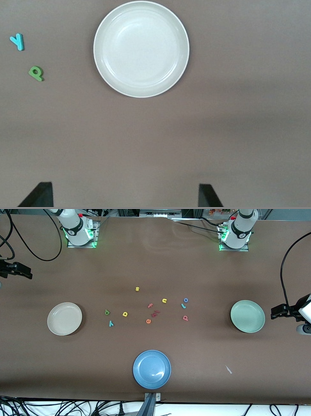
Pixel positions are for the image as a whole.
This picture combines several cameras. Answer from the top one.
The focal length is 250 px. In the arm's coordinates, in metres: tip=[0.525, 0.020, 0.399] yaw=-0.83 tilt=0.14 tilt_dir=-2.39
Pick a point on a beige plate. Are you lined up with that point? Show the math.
Beige plate: pixel (141, 49)
Going straight down, the gripper lands at: (137, 80)
Gap right in the image ≈ 0.010 m
Gap up in the image ≈ 0.068 m
Image right, in the arm's axes = (cos(yaw), sin(yaw)) = (cos(-0.83), sin(-0.83)) = (0.675, -0.738)
Image up, in the arm's axes = (-sin(yaw), cos(yaw)) = (0.738, 0.675)
Move = gap right · image right + gap up · image up = 0.010 · (0.675, -0.738) + 0.068 · (0.738, 0.675) = (0.057, 0.039) m
New position = tip + move = (0.525, 0.020) + (0.057, 0.039) = (0.582, 0.059) m
Distance to move = √(0.057² + 0.039²) = 0.069 m
Lined up (within 0.02 m)? 0.069 ≥ 0.02, so no
